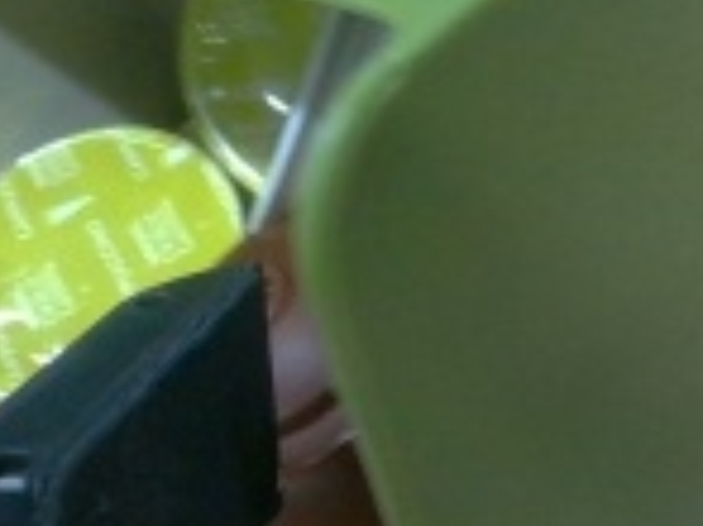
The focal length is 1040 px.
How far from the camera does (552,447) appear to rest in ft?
0.352

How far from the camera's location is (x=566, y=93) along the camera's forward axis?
0.089m

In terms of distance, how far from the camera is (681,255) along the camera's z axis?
11.7cm

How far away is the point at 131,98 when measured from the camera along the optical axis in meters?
0.213

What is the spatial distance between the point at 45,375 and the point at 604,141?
5.2 centimetres

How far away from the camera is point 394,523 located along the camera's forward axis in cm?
9.3

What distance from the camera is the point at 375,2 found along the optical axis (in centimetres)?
8.1

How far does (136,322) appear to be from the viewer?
0.282 feet

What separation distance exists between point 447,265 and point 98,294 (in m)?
0.114

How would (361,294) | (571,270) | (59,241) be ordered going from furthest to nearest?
(59,241)
(571,270)
(361,294)

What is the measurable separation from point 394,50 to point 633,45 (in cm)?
3.1

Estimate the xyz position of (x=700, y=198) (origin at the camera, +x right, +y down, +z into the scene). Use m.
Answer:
(0.040, -0.008, 0.116)

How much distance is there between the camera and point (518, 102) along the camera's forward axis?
8.5 centimetres

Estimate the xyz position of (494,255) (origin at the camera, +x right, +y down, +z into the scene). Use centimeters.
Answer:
(1.2, -0.1, 8.9)

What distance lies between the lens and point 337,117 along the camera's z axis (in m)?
0.074

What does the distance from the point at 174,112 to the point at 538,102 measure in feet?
0.465

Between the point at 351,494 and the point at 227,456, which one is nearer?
the point at 227,456

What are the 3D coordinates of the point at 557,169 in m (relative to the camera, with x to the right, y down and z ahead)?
(0.019, -0.008, 0.092)

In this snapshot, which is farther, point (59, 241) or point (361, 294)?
point (59, 241)

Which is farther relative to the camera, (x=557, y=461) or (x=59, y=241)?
(x=59, y=241)

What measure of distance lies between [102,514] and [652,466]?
8.2 centimetres

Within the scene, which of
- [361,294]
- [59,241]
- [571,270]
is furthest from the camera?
[59,241]

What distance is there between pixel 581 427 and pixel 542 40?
0.046 m
